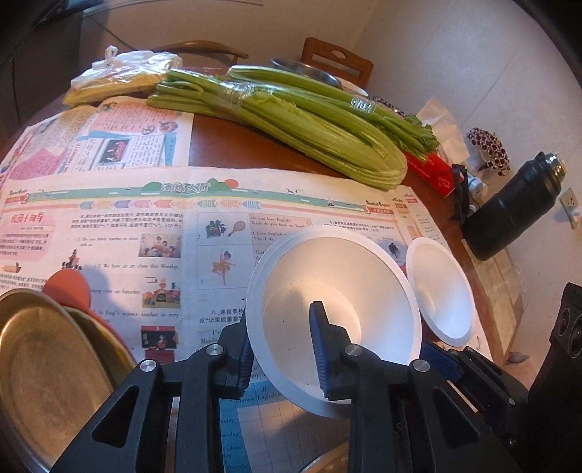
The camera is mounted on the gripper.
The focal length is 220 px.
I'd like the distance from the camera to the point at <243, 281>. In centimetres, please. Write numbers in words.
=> sixteen centimetres
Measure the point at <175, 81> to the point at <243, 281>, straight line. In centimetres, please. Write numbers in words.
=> thirty-one centimetres
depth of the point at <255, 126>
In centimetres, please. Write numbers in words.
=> twenty-six centimetres
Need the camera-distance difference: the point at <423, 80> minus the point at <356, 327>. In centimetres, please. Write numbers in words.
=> fifty centimetres
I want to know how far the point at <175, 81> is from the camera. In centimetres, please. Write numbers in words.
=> twenty-three centimetres
